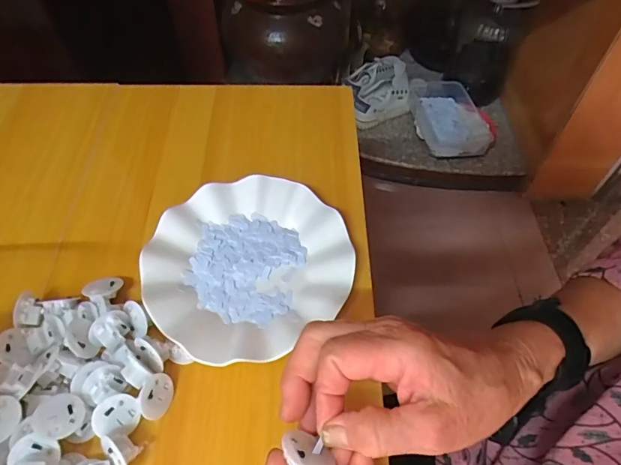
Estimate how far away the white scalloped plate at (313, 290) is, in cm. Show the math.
Edge pixels: (138, 267), (355, 267)
Physical span ~ 19.8 cm
Apparent span = 355 - 138 = 217 px
Focal length ~ 450 px
Depth = focal length * physical span / apparent span = 450 * 19.8 / 217 = 41.1 cm
